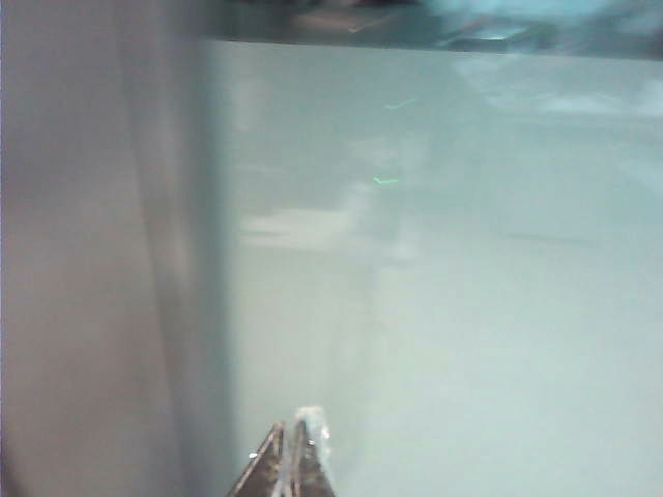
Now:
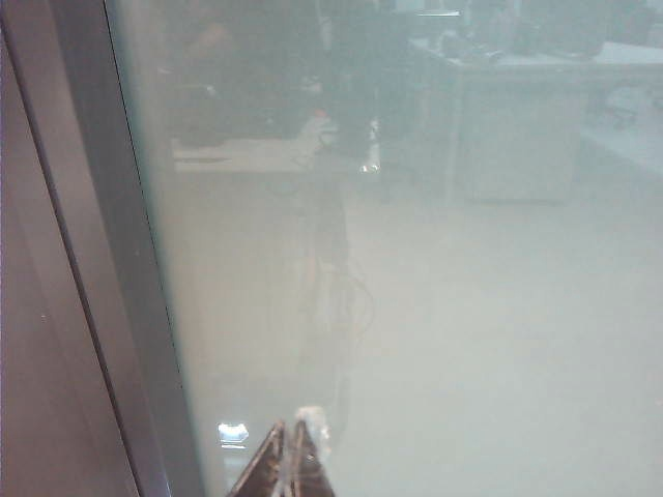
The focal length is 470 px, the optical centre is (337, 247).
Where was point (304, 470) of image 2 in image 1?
on the gripper
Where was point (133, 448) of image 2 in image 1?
out of view
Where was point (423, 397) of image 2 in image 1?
out of view
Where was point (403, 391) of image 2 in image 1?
out of view
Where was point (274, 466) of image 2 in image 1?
on the gripper
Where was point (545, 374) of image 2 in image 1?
out of view
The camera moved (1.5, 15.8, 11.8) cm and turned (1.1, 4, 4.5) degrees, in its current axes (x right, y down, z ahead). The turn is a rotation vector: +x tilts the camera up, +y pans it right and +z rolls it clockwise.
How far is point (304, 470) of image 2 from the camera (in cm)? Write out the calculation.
In image 1: it moves with the camera, so can't triangulate
Depth by eye ≈ 8.0 cm
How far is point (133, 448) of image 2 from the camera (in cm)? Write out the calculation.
In image 1: out of view, so can't triangulate
Depth by eye ≈ 39.9 cm
